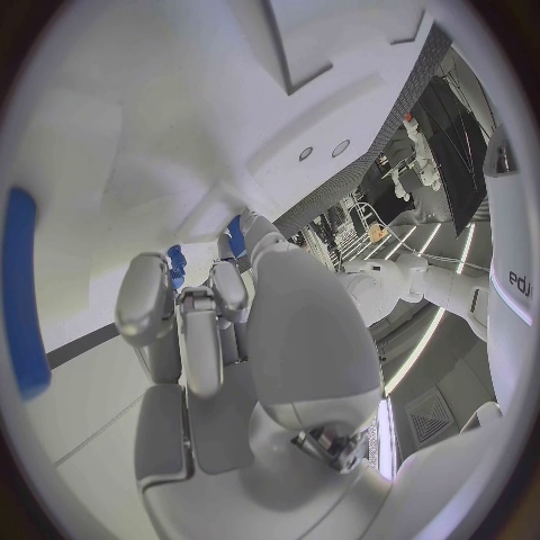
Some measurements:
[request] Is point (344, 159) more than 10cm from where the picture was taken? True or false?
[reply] True.
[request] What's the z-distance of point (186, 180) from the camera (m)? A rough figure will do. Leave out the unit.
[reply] 0.07
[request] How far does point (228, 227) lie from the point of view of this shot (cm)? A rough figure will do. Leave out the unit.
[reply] 14
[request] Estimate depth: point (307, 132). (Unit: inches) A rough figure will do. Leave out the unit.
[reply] 3
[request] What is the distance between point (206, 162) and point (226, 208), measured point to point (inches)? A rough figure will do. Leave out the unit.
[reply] 2
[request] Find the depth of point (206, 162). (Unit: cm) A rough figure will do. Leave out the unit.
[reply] 7
